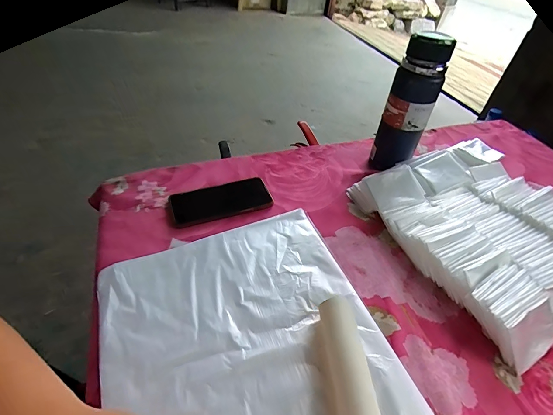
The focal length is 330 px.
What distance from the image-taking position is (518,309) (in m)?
0.377

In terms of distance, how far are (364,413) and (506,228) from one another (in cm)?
34.7

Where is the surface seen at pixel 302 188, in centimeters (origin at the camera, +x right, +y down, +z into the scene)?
(4.7, -3.5, 58.4)

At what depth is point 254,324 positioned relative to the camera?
39.0 centimetres

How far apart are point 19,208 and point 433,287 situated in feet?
4.370

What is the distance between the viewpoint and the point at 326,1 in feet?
8.229

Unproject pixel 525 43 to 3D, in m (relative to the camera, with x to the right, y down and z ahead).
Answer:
(0.991, -0.652, 1.301)

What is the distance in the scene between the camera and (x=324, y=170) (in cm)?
62.6

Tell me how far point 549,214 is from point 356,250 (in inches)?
11.25

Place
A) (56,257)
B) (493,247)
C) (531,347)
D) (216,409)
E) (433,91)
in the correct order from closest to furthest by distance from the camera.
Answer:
(216,409) < (531,347) < (493,247) < (433,91) < (56,257)

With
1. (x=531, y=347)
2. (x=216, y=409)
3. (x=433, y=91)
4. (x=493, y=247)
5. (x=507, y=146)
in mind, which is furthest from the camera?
(x=507, y=146)

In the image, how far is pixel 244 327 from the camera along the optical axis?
387 mm

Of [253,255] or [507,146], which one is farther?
[507,146]

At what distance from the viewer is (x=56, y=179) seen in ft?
3.753

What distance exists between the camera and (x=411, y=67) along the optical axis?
0.512 m

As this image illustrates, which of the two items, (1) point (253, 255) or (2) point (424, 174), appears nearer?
(1) point (253, 255)

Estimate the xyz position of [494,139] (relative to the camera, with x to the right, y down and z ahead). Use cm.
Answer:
(48.5, -15.1, 72.6)

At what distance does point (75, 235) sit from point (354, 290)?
1.094 meters

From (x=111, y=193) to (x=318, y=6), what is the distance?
2530mm

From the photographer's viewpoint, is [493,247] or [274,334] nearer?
[274,334]

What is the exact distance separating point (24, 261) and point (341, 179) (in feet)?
3.496

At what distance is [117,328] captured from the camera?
1.246ft

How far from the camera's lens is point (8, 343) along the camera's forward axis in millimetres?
291
